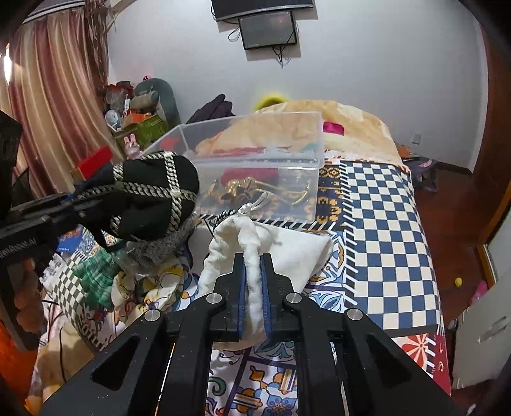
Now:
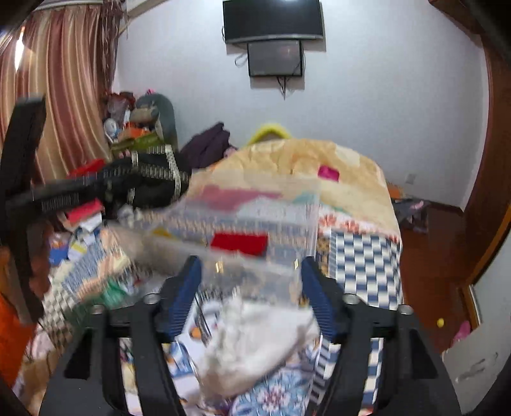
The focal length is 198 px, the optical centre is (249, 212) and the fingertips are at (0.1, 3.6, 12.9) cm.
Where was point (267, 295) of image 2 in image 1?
[283, 217]
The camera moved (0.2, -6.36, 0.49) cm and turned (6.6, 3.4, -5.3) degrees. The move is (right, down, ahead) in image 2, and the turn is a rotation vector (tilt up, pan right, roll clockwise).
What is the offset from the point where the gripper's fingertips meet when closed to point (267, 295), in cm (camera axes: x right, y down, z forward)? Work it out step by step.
In image 1: (283, 217)
Lens distortion: too large to triangulate
Estimated depth ≈ 19.5 cm
Right of the camera ≈ 1.9 cm
Down from the camera ≈ 8.8 cm
From the fingertips = (right, down, depth) − fingertips = (1.9, 8.8, 19.5) − (0.1, 3.6, 12.9) = (1.8, 5.2, 6.6) cm
Between the fingers? no
